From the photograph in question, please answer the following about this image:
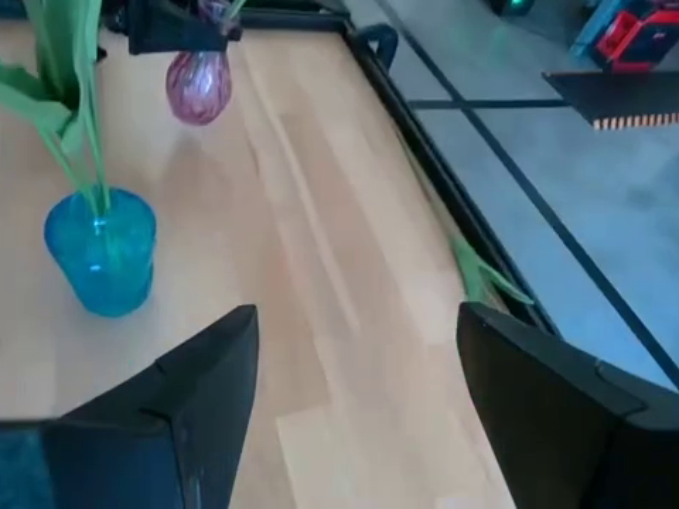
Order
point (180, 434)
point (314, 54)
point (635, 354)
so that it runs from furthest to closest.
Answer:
point (635, 354)
point (314, 54)
point (180, 434)

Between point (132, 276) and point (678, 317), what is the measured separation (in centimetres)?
204.5

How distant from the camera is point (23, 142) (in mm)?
420

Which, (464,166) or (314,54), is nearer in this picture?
(314,54)

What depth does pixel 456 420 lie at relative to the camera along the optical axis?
1.185 feet

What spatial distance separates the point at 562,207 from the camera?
6.633 ft

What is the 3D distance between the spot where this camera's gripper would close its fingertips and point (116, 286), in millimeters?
248

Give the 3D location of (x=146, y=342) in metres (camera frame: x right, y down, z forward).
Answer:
(-0.144, 0.066, 0.334)

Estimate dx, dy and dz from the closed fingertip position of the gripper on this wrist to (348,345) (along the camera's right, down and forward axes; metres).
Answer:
(0.004, 0.056, 0.267)

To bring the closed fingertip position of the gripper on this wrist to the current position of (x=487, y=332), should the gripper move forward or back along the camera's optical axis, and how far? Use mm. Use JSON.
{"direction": "back", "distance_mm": 18}

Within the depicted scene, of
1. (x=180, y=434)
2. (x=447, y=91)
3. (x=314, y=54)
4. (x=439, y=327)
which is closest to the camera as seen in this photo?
(x=180, y=434)

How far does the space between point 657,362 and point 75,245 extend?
1.861 meters

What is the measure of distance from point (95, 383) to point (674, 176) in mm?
2825

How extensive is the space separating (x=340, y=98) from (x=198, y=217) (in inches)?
10.77

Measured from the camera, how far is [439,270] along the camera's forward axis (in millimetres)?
451

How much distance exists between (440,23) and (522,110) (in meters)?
0.872

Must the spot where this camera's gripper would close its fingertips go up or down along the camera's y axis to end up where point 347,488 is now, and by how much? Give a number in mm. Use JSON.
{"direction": "down", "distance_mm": 140}

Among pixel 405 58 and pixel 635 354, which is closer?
pixel 635 354

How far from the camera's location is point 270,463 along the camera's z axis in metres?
0.307

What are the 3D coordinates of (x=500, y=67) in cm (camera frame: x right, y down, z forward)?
(91.4, -107.3, 268.7)

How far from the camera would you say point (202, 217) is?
1.376 feet

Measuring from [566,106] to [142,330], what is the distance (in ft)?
9.094

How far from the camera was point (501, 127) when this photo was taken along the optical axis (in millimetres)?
2298

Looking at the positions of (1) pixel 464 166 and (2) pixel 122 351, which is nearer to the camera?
(2) pixel 122 351

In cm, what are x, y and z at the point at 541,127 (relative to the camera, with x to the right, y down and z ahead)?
(101.1, -63.9, 238.1)

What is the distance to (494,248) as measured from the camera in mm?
470

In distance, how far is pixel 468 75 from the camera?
254.7 cm
